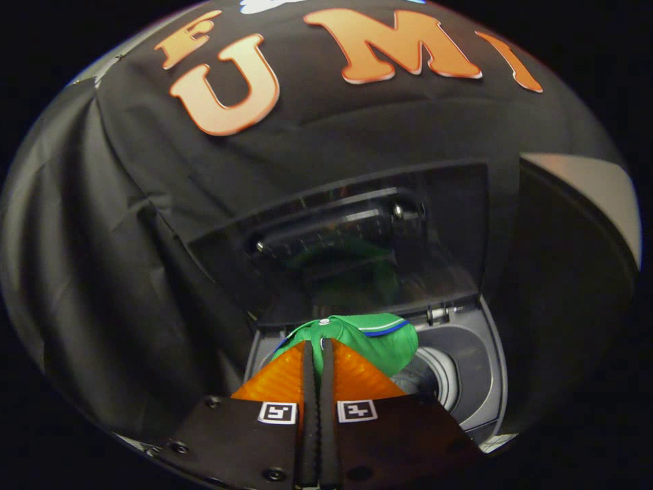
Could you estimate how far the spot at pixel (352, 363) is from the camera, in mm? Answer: about 103mm
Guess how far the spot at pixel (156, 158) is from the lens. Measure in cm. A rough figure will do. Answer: about 46cm
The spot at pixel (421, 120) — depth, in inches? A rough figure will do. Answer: about 16in
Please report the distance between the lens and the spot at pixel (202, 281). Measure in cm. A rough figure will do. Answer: about 65cm
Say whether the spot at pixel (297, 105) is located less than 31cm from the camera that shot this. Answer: nope
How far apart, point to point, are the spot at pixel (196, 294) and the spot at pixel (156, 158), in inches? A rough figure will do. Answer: about 21in
